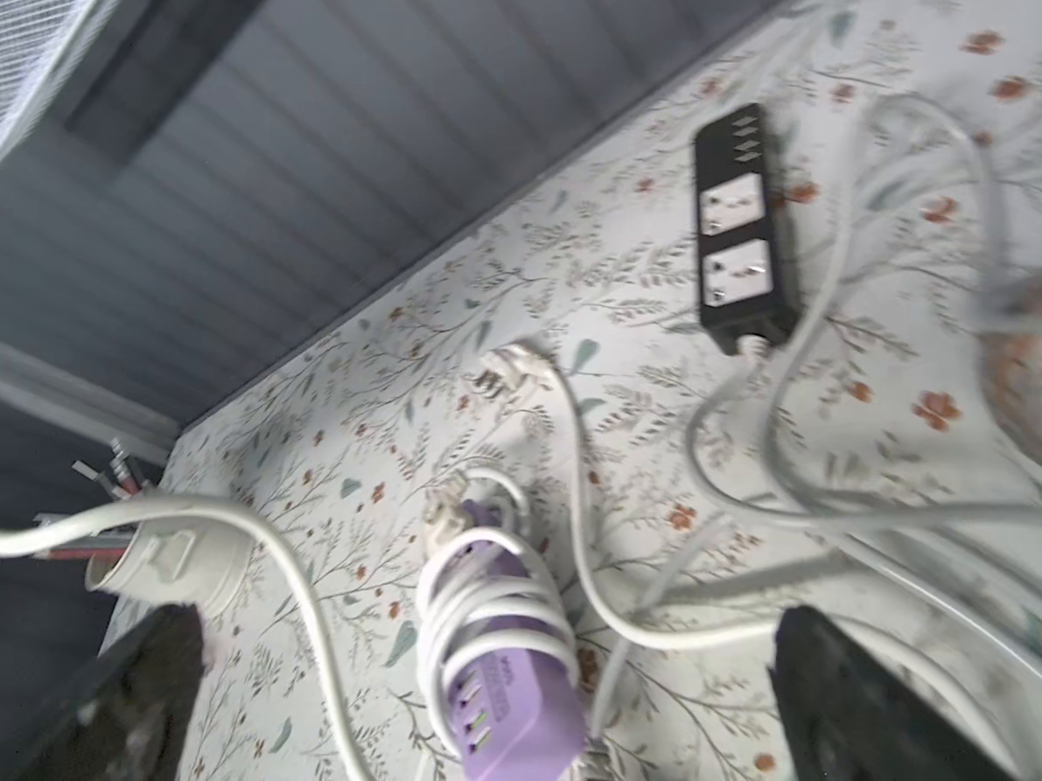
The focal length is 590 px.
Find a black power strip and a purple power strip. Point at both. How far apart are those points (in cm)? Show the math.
Black power strip: at (736, 179), depth ≈ 36.9 cm
Purple power strip: at (514, 708), depth ≈ 25.5 cm
Difference in the image plane ≈ 27.6 cm
Depth difference = 36.9 − 25.5 = 11.4 cm
Straight-line distance = √(difference in the image plane² + depth difference²) = √(27.6² + 11.4²) = 29.9 cm
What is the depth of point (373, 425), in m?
0.564
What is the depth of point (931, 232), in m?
0.303
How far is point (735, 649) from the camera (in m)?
0.271
